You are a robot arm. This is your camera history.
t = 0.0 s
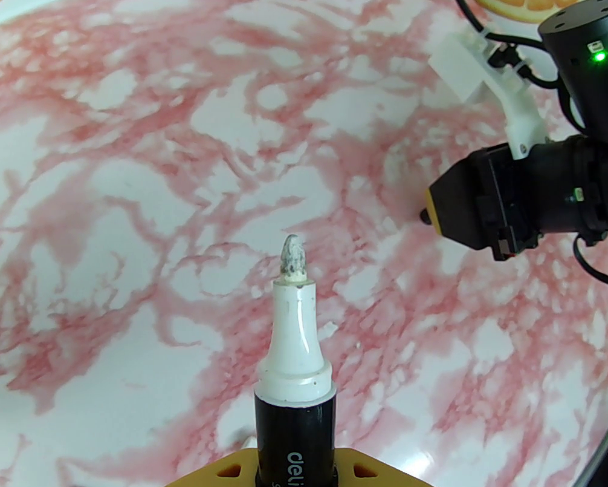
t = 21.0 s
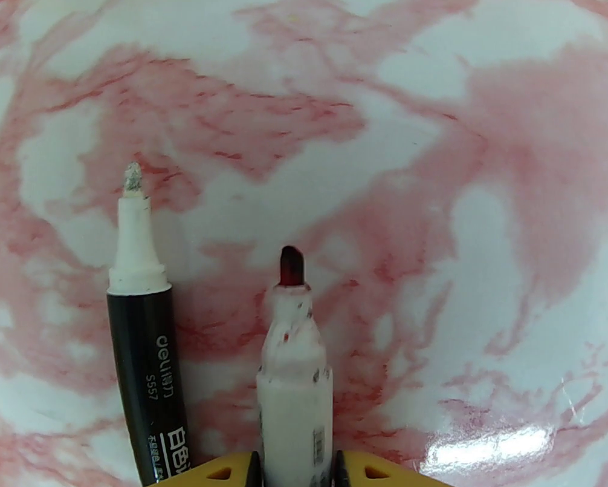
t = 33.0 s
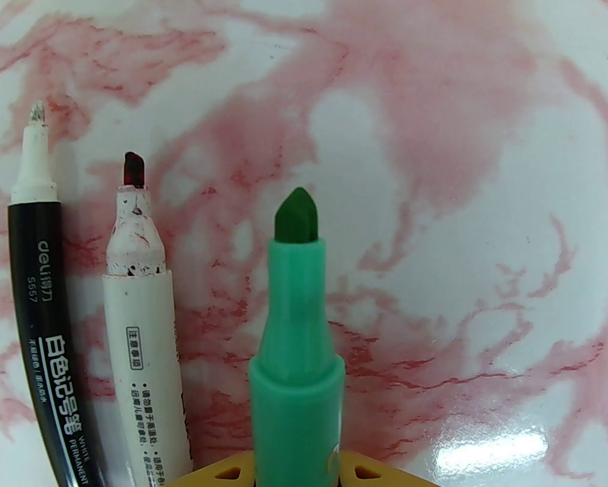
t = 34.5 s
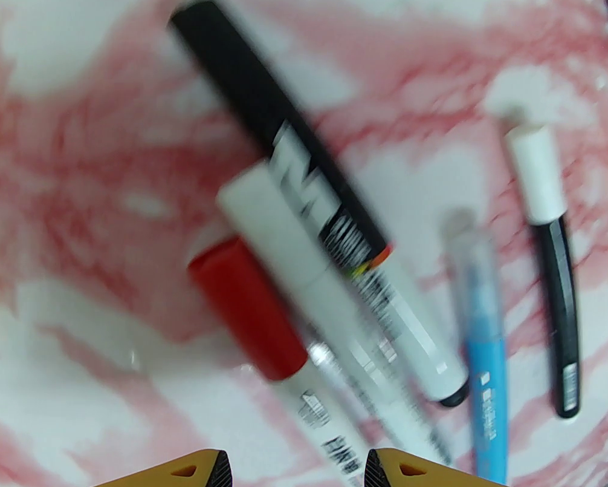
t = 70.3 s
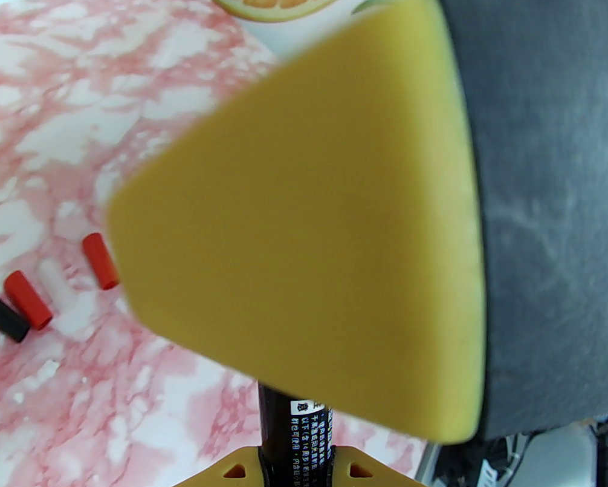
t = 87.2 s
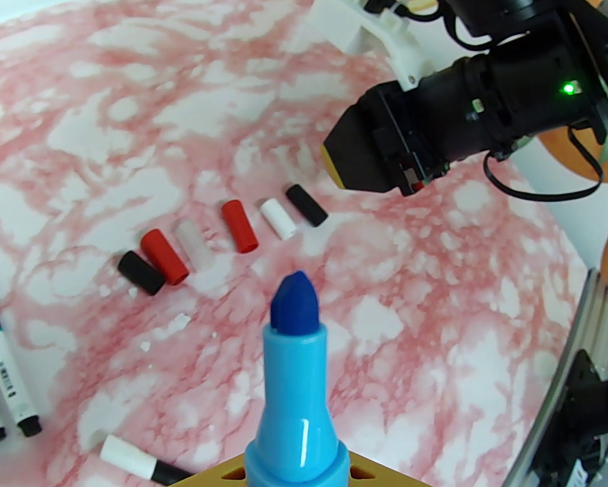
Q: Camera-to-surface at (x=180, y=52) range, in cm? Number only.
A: 38.0
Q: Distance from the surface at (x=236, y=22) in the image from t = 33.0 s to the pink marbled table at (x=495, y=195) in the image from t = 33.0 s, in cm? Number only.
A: 7.0
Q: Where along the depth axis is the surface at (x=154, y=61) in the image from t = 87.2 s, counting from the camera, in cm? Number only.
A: 35.9
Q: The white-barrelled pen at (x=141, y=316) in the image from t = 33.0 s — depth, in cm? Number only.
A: 7.8
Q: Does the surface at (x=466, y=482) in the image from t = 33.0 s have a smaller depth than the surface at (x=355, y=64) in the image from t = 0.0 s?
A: Yes.
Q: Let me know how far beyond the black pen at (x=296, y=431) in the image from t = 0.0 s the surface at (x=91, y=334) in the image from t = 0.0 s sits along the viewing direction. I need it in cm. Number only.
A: 15.8
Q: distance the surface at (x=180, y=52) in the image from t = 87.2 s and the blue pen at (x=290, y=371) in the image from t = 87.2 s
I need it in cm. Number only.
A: 41.8
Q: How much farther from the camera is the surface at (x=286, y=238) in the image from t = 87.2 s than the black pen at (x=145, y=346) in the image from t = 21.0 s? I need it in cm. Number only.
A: 23.3
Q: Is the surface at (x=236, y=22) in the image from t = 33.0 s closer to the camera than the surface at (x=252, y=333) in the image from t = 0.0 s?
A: Yes.
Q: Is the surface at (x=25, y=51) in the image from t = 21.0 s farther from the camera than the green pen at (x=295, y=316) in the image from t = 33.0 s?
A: Yes.
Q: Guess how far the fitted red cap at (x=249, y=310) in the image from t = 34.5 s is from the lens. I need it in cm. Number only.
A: 10.0
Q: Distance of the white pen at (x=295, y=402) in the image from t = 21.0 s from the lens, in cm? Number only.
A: 7.1
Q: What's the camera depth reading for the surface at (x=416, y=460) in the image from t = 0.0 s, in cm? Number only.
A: 25.3
